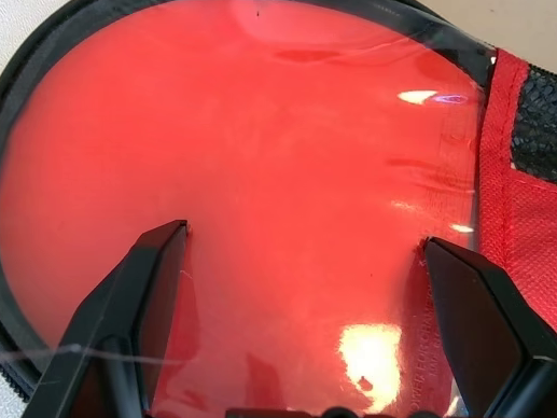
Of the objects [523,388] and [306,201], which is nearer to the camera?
[523,388]

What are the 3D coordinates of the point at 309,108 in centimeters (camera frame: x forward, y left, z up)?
(14.8, -1.1, 3.5)

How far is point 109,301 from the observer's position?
8.2cm

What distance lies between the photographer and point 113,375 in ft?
0.251

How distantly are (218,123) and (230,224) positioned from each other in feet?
0.121

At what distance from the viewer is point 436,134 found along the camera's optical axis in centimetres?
14.6

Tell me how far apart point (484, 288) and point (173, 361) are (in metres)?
0.082

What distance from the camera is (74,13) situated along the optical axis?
0.488 feet

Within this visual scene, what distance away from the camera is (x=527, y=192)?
0.460ft

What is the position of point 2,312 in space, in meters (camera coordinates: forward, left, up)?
(0.117, 0.078, -0.029)

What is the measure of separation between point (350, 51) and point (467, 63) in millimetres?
42

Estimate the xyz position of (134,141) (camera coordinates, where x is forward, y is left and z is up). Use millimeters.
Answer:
(140, 48, 22)

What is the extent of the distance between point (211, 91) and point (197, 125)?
1.4cm

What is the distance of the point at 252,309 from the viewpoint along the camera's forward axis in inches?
4.81

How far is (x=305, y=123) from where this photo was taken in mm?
146

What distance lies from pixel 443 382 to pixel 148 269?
8.8 cm

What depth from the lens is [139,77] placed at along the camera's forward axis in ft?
0.487

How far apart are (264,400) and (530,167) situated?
0.371ft

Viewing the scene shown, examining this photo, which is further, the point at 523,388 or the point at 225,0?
the point at 225,0

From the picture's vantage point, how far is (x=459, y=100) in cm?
15.1

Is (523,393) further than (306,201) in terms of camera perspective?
No
